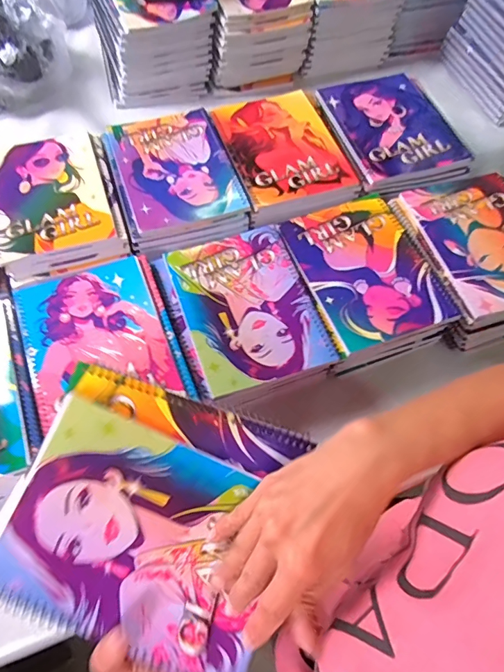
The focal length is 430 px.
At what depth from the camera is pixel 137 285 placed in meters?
0.496

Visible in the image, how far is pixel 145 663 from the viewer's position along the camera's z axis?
28.4cm

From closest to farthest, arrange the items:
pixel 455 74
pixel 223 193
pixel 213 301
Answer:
pixel 213 301, pixel 223 193, pixel 455 74

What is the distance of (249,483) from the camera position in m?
0.324

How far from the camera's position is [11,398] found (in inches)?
16.69

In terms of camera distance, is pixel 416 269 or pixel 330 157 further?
pixel 330 157

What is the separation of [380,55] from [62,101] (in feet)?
1.839

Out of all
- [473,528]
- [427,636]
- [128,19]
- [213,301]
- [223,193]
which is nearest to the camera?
[427,636]

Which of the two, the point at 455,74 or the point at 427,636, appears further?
the point at 455,74

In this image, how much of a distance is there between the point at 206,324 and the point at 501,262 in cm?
36.4

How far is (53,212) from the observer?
535 millimetres

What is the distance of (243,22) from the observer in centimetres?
70.2

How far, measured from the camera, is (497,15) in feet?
2.474

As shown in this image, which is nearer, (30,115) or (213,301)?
(213,301)

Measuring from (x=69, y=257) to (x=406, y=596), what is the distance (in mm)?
483

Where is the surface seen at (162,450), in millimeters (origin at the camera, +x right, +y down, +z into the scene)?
(-68, 86, 312)

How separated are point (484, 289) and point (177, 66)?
1.905 feet

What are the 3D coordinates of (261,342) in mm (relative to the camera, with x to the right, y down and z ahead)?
(7, 9, 490)

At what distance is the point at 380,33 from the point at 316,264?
506mm

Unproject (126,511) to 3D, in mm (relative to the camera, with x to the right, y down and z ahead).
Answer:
(-93, 129, 303)

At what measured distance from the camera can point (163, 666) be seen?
28.5 cm

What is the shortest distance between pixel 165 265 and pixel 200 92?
411 millimetres

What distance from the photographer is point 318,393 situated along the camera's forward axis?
0.548 meters
